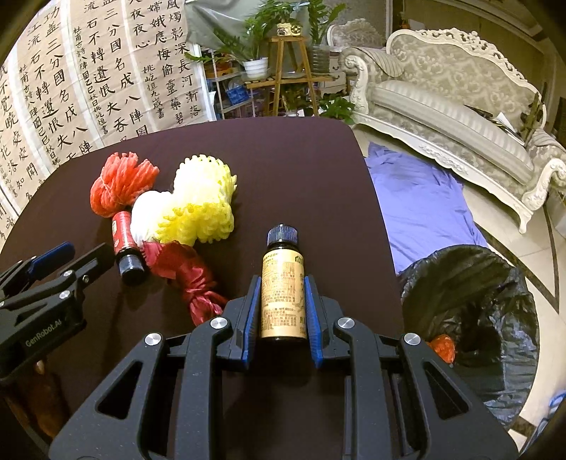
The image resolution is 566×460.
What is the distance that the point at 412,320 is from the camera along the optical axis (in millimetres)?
240

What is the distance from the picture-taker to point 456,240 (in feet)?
2.74

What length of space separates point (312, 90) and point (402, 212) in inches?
34.66

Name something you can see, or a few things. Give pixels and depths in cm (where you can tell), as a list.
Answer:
- black bag [471, 282]
- purple cloth [420, 202]: 101.3 cm
- brown bottle [283, 300]: 10.0 cm
- pale sofa [442, 88]: 115.0 cm

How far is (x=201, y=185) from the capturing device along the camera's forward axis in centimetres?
12.7

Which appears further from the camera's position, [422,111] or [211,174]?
[422,111]

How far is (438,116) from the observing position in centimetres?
95.5

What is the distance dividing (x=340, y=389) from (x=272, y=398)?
35 millimetres

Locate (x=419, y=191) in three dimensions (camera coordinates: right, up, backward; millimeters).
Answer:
(778, 216, -1066)

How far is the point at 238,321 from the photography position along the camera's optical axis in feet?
0.26

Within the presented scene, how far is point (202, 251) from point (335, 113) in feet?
4.65

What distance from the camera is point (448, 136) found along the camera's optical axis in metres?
0.98

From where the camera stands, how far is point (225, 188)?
144 mm

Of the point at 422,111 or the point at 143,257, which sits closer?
the point at 143,257

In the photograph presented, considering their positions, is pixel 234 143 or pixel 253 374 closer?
pixel 253 374

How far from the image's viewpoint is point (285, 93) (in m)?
1.20

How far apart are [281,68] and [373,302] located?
54.69 inches

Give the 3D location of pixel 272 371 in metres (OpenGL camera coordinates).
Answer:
(-0.006, -0.074, -0.097)
